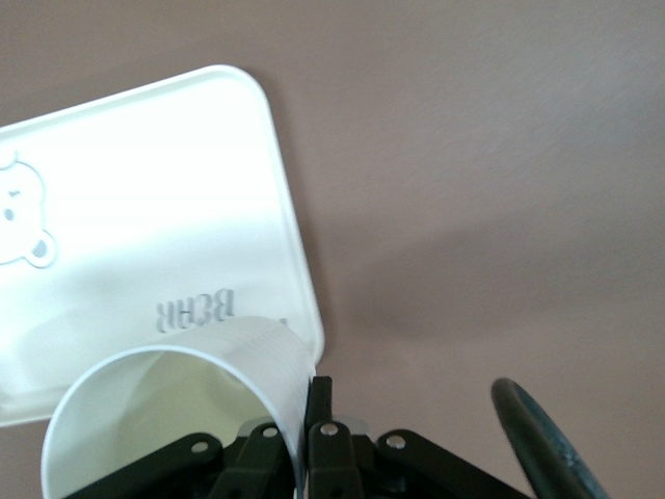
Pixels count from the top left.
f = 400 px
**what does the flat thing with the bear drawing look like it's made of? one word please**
plastic

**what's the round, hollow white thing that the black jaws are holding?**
a white cup

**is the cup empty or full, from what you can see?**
looks empty

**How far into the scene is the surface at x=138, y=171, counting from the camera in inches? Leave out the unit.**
11.2

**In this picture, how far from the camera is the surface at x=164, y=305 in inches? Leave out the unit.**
11.7

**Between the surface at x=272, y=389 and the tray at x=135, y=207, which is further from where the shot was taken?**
tray at x=135, y=207

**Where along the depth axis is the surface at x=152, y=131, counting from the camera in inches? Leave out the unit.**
10.9

